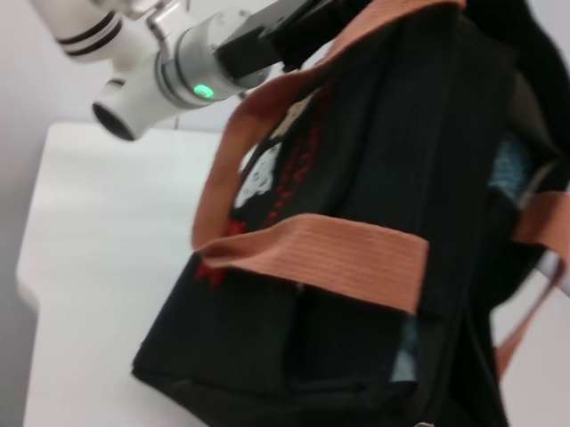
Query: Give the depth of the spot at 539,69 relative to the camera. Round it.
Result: 27 centimetres.
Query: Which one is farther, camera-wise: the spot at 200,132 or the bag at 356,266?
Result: The spot at 200,132.
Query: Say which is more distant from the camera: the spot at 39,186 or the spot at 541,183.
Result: The spot at 39,186.
